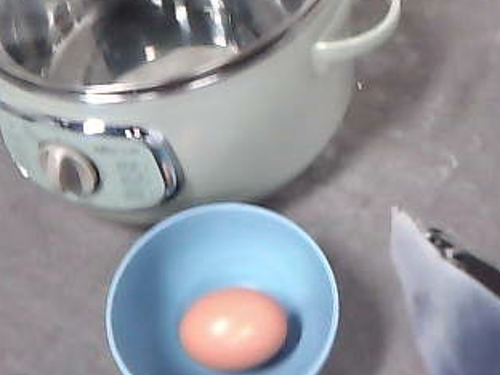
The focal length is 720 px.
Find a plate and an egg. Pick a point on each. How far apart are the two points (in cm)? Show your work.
Plate: pixel (133, 314), depth ≈ 39.8 cm
Egg: pixel (233, 327), depth ≈ 37.9 cm
Difference across the image ≈ 5.3 cm
Depth difference = 39.8 - 37.9 = 1.9 cm
Straight-line distance = √(difference across the image² + depth difference²) = √(5.3² + 1.9²) = 5.6 cm
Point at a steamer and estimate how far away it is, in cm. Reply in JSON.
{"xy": [245, 104], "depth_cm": 39.1}
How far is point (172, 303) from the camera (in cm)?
41.8
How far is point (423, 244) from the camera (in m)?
0.123
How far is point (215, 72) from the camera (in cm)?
37.4
